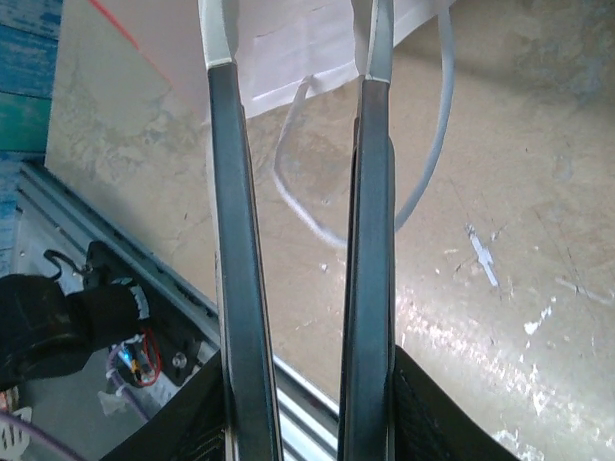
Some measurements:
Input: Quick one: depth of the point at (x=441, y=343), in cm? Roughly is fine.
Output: around 25 cm
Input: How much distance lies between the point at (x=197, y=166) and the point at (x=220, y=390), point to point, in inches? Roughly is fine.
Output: around 12 in
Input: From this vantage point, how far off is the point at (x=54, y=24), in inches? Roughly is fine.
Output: around 20 in
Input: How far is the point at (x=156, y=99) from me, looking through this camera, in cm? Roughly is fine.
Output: around 38 cm
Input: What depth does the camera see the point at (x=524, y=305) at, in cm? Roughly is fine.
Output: around 22 cm
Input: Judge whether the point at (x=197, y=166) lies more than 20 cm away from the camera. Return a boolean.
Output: true
